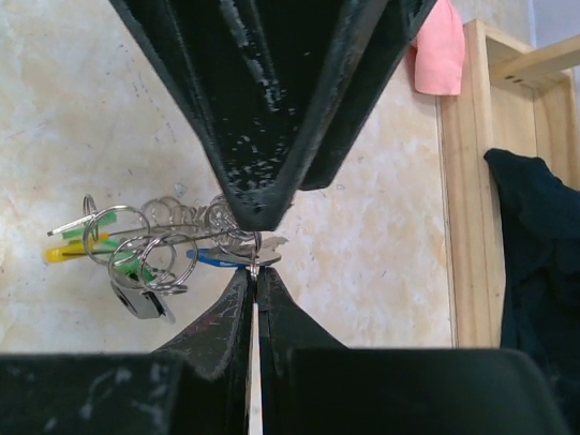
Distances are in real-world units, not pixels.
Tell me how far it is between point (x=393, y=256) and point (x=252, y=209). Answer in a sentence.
It's about 31.2 cm.

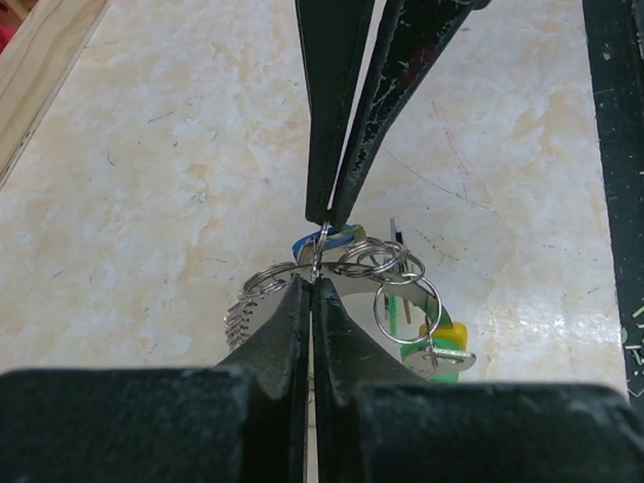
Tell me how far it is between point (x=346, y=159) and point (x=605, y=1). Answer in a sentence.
It's about 36.9 cm.

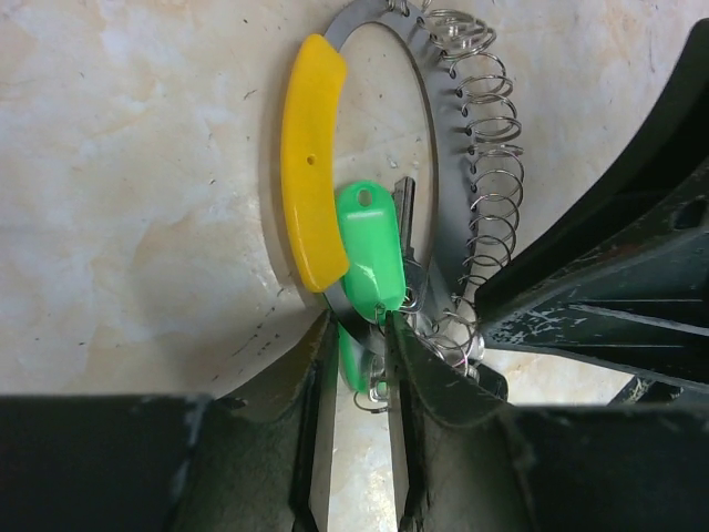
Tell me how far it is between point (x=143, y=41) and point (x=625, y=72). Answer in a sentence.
It's about 26.6 cm.

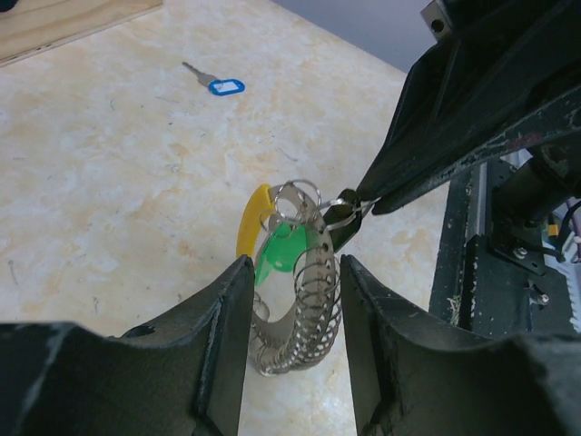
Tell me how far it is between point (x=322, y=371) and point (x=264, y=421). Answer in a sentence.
It's about 5.3 cm.

